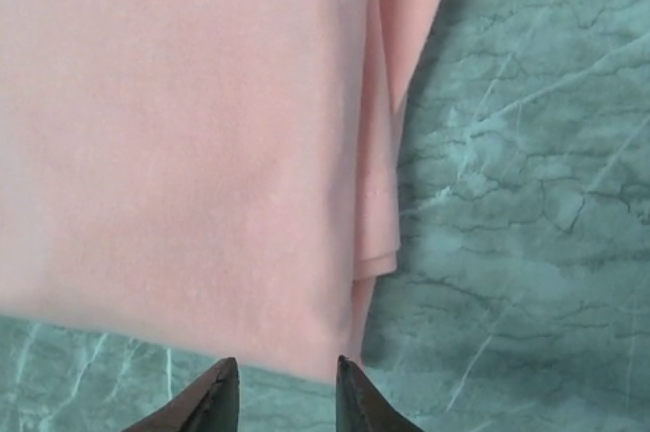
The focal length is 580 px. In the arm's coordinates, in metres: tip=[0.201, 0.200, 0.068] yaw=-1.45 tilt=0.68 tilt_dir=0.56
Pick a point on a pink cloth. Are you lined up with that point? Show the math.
Pink cloth: at (142, 146)
Spot straight below the gripper: (311, 348)
Gap right in the picture ≈ -0.050 m
Gap up in the picture ≈ 0.057 m
Picture right, in the arm's axes = (cos(yaw), sin(yaw)) = (cos(-1.45), sin(-1.45)) = (0.121, -0.993)
Picture up, in the arm's axes = (-sin(yaw), cos(yaw)) = (0.993, 0.121)
Move = gap right × picture right + gap up × picture up = -0.050 × (0.121, -0.993) + 0.057 × (0.993, 0.121) = (0.051, 0.057) m
Goal = tip + move = (0.201, 0.200) + (0.051, 0.057) = (0.252, 0.257) m
Distance to move = √(0.051² + 0.057²) = 0.076 m
Lined up (within 0.02 m)? 0.076 ≥ 0.02, so no
